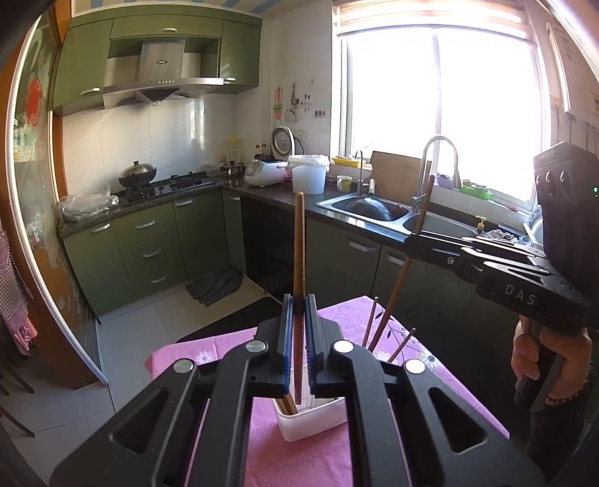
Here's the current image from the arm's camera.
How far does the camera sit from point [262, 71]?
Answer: 5.3 ft
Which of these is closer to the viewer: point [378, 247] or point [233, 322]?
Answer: Point [378, 247]
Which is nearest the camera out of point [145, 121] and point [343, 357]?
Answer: Point [343, 357]
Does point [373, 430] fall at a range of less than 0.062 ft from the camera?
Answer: No
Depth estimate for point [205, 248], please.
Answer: 5.8 ft
